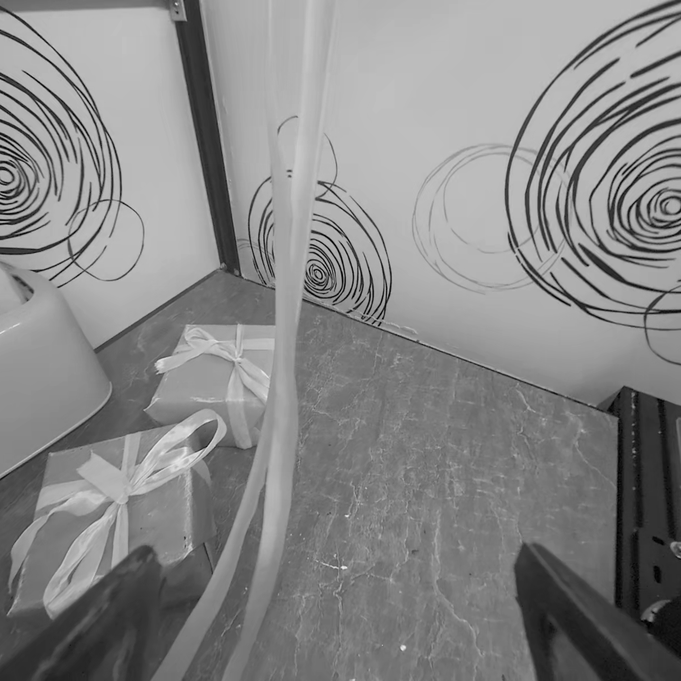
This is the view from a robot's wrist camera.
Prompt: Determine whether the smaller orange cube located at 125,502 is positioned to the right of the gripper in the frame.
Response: No.

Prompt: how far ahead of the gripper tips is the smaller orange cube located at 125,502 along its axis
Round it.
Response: I'd say 7 inches.

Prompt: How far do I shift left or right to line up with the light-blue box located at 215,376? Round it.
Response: Close to 5 inches left.

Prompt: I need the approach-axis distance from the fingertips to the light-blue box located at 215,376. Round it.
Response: The light-blue box located at 215,376 is 12 inches ahead.

